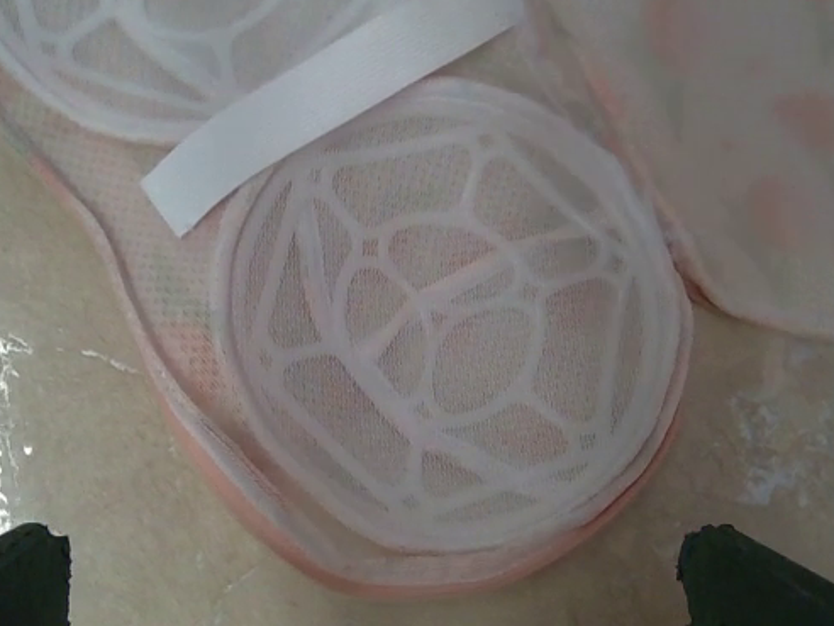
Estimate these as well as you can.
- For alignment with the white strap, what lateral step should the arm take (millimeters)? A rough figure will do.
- left by 14 millimeters
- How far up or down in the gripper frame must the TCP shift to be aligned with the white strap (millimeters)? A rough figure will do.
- up by 50 millimeters
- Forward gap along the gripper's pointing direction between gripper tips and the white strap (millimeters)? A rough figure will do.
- roughly 166 millimeters
